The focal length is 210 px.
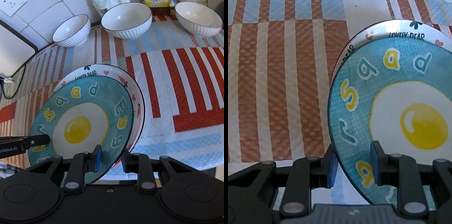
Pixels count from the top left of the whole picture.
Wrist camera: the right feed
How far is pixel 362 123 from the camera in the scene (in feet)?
0.574

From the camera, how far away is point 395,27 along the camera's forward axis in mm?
202

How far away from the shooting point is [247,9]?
22.2 centimetres

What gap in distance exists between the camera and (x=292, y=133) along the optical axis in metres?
0.210

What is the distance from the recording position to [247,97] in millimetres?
206

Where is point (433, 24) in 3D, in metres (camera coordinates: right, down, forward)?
(0.145, -0.136, 0.278)

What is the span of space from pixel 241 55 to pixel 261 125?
3.35 inches

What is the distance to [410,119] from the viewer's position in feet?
0.636

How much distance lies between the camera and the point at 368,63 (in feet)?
0.625

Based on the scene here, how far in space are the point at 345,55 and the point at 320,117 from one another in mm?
73

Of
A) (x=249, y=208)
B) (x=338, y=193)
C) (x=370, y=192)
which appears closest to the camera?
(x=249, y=208)

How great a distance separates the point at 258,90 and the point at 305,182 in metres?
0.158

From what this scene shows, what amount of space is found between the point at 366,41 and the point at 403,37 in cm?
4.7

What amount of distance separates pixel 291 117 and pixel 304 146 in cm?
3.3

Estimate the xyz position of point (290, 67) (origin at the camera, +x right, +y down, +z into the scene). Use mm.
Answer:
(-56, -49, 221)

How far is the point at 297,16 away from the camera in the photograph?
234 mm

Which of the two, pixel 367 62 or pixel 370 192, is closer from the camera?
pixel 370 192

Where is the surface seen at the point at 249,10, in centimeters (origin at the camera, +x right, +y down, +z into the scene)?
(-11.8, -12.7, 22.2)

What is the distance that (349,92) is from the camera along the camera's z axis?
0.175 m

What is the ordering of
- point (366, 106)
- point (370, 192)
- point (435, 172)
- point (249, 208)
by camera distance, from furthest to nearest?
point (366, 106)
point (370, 192)
point (435, 172)
point (249, 208)

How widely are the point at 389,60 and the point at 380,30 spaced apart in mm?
33

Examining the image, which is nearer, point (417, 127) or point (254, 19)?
point (417, 127)

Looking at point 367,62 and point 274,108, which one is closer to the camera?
point 367,62
